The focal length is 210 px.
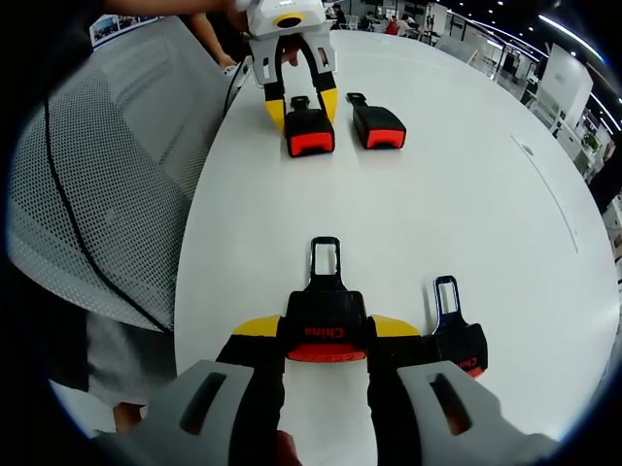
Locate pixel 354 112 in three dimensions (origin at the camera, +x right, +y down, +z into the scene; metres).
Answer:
(0.046, -0.156, 0.232)

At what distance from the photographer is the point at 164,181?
182mm

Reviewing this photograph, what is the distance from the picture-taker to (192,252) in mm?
162

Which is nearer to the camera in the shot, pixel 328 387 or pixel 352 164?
pixel 328 387

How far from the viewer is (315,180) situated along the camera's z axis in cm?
20.1

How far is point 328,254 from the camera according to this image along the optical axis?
16.1cm

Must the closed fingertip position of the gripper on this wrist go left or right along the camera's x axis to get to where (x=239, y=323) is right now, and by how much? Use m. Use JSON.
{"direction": "left", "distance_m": 0.062}

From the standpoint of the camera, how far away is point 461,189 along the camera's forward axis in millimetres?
197

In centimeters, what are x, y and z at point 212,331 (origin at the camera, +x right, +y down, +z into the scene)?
(-8.1, 7.5, 12.9)

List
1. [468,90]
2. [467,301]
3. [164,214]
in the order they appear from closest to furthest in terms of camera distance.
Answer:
[467,301] < [164,214] < [468,90]

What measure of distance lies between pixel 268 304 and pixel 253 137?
0.696ft

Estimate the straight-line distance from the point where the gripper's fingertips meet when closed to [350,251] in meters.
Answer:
0.062

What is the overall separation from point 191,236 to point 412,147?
0.275 metres

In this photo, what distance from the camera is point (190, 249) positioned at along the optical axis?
0.536 feet

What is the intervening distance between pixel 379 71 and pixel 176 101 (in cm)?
46.2

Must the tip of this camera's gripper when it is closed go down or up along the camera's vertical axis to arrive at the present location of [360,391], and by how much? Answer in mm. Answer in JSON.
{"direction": "down", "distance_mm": 47}

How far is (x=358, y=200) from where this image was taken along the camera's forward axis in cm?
18.7

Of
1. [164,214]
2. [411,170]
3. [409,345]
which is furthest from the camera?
[411,170]

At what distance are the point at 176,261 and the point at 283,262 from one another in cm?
11.3

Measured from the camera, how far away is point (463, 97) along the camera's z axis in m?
0.361

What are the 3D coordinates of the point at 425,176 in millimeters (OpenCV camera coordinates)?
(120, -64, 205)

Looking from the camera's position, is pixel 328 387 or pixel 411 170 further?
pixel 411 170

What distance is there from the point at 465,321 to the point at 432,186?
144mm

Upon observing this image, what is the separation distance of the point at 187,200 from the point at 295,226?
0.465 ft

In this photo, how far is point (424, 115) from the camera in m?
0.285

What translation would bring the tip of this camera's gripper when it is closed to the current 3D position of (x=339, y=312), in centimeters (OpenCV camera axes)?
(0.9, -1.2, -0.5)
